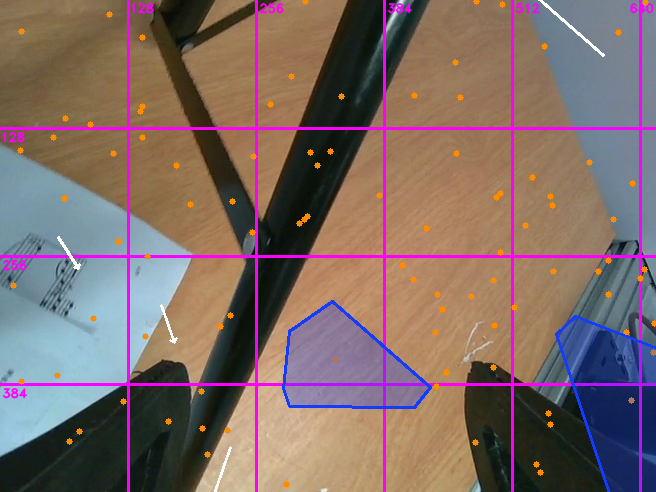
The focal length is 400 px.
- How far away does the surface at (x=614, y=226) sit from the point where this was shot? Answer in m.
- About 0.599 metres
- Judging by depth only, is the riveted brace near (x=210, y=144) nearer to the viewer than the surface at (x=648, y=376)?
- Yes
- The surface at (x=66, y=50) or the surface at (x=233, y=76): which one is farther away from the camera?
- The surface at (x=233, y=76)
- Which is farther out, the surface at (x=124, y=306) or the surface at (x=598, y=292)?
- The surface at (x=598, y=292)
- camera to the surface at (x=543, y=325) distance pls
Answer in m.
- About 0.396 metres
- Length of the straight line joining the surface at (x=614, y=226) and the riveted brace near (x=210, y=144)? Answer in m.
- About 0.674 metres
